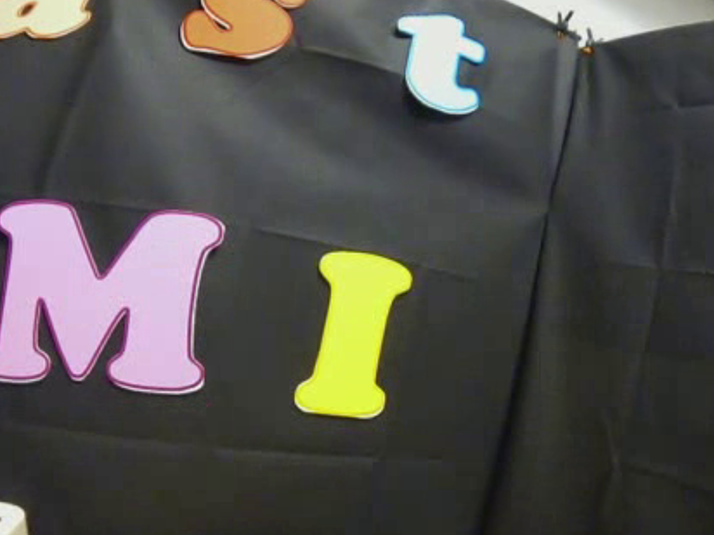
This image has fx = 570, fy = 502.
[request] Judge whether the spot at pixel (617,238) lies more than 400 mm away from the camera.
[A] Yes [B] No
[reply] A
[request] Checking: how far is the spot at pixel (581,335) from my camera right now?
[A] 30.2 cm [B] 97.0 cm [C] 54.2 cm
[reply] B
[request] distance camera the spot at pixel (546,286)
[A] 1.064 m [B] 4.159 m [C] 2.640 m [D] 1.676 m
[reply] A
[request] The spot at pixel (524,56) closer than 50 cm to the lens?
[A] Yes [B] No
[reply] B
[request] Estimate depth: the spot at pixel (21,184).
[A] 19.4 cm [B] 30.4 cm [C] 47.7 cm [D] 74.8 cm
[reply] D
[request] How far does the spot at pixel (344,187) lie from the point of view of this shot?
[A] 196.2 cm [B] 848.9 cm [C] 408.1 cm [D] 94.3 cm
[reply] D
